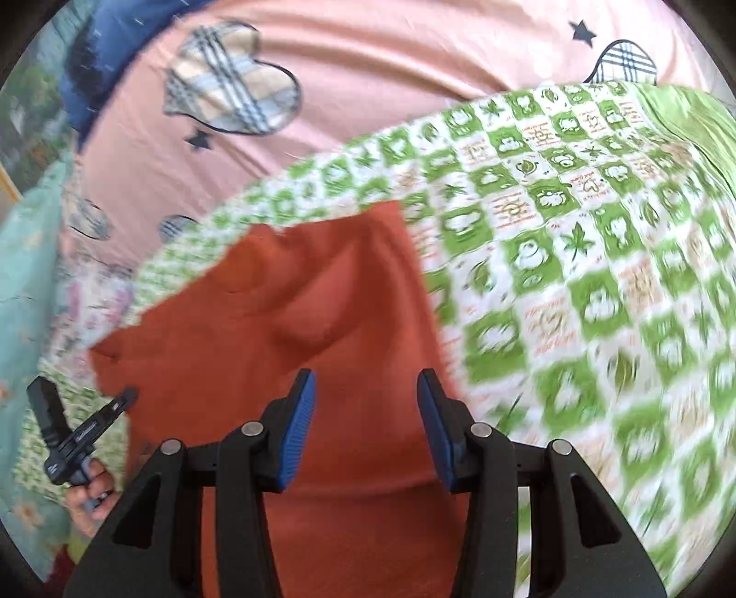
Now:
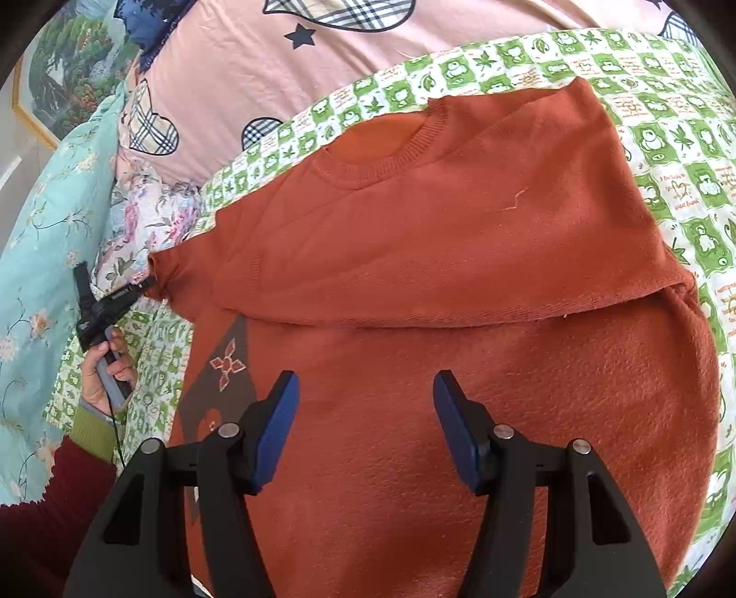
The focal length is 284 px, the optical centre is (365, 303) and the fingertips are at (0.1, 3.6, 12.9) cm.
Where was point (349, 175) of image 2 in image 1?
[230, 302]
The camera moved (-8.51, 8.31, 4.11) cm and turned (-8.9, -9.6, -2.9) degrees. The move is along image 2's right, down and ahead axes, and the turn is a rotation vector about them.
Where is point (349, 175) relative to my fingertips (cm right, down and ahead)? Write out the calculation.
Same point in image 1: (230, 302)
Lens distortion: too large to triangulate
Depth by eye ≈ 27.9 cm
Right of the camera ≈ -1.7 cm
Down from the camera ≈ -13.5 cm
Offset = (right, down, depth) - fingertips = (-1.7, -13.5, 27.9) - (0.1, 3.6, 12.9) = (-1.8, -17.1, 15.0) cm
Is that point where the fingertips would close? no
